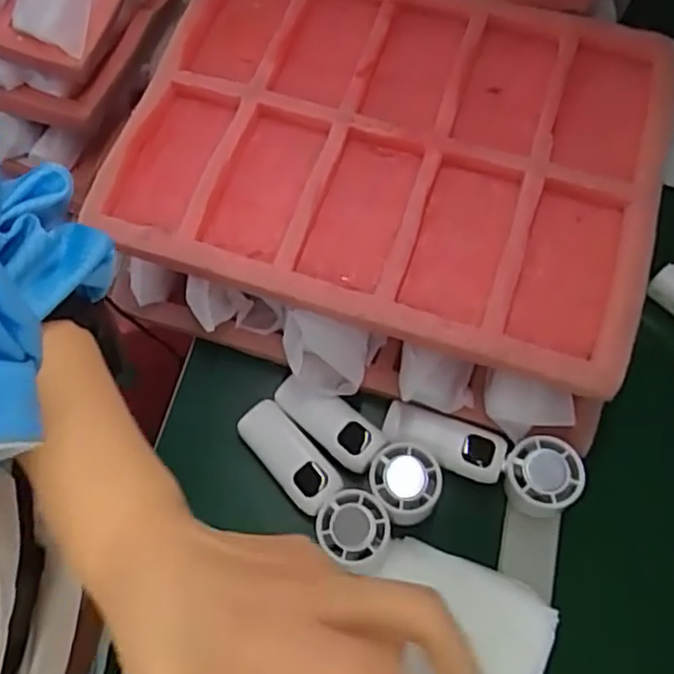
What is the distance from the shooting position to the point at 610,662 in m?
0.55

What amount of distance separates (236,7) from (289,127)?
0.15 m

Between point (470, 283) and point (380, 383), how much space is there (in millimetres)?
117

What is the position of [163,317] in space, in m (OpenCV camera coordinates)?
(-0.157, -0.018, 0.579)

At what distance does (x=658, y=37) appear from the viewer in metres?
0.58

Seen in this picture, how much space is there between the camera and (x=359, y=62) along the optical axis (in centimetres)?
56.1

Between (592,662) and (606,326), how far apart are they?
0.27 meters

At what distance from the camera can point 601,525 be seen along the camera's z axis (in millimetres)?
565

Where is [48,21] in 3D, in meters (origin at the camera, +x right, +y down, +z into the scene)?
(-0.281, -0.307, 0.597)

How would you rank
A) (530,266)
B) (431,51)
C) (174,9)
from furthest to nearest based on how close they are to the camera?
(174,9) > (431,51) > (530,266)

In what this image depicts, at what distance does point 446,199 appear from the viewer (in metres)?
0.55

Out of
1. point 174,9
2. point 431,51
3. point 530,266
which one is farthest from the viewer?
point 174,9

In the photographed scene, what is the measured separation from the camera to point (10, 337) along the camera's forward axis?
21.3 cm

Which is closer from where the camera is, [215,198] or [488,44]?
[215,198]

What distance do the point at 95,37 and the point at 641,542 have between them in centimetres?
70.3

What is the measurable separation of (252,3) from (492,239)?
32.5 cm

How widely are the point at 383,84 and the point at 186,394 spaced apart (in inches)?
13.28

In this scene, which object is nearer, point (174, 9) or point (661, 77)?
point (661, 77)

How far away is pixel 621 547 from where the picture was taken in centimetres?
56.6

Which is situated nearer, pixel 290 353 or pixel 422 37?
pixel 290 353

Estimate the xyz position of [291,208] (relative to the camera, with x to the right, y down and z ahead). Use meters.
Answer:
(-0.038, -0.106, 0.530)

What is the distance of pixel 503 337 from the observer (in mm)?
482

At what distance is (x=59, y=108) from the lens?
2.098 ft
